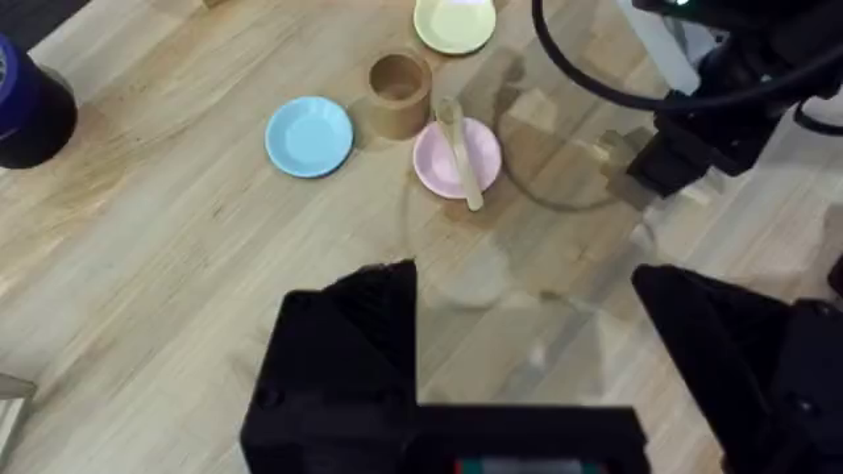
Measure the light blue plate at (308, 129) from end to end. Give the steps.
Actual size ≈ 7.9 cm
Opposite edges: (265, 136), (352, 136)
Apparent size = 352 - 265 = 87 px
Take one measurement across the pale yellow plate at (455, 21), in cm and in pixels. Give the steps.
Actual size ≈ 7.7 cm
Opposite edges: (415, 27), (494, 27)
Apparent size = 494 - 415 = 79 px
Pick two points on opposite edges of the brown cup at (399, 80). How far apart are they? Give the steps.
Actual size ≈ 7.5 cm
Opposite edges: (399, 49), (399, 138)
Apparent size = 138 - 49 = 89 px
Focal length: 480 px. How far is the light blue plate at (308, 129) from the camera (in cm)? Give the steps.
Depth = focal length * actual size / apparent size = 480 * 7.9 / 87 = 43.6 cm
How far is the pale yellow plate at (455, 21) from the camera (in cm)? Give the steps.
Depth = focal length * actual size / apparent size = 480 * 7.7 / 79 = 46.8 cm
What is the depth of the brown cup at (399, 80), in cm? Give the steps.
Depth = focal length * actual size / apparent size = 480 * 7.5 / 89 = 40.4 cm
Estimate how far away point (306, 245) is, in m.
0.423
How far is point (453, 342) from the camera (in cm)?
40.3
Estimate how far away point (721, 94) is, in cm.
28.3
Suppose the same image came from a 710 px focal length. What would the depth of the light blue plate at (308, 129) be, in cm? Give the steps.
Depth = focal length * actual size / apparent size = 710 * 7.9 / 87 = 64.5 cm
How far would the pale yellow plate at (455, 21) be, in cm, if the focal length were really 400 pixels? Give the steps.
Depth = focal length * actual size / apparent size = 400 * 7.7 / 79 = 39.0 cm
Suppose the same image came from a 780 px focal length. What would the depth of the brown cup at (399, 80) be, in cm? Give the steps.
Depth = focal length * actual size / apparent size = 780 * 7.5 / 89 = 65.7 cm
